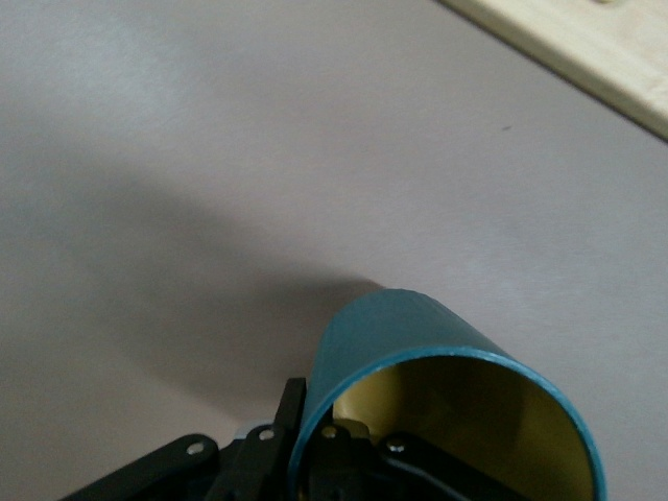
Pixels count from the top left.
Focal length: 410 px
point (312, 268) camera depth (m) = 0.224
point (352, 31) camera depth (m) = 0.219
point (588, 244) camera depth (m) = 0.229
point (62, 180) camera depth (m) = 0.217
